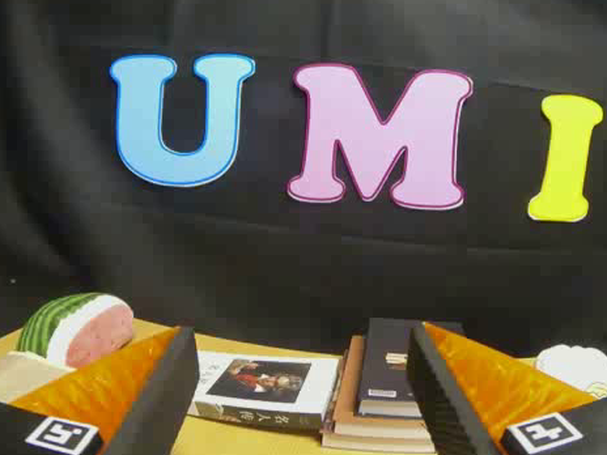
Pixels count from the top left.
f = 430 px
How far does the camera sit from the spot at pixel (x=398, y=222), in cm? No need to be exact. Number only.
92
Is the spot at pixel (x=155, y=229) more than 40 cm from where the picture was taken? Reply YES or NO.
YES
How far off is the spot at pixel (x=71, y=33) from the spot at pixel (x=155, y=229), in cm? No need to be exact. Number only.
63
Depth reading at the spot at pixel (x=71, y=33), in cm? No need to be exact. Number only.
89
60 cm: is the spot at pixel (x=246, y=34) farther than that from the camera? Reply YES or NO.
YES
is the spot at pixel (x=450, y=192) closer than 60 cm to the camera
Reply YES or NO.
NO
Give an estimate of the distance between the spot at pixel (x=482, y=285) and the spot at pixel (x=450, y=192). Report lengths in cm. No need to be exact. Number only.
26
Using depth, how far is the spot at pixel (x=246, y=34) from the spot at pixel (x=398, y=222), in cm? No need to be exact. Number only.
58
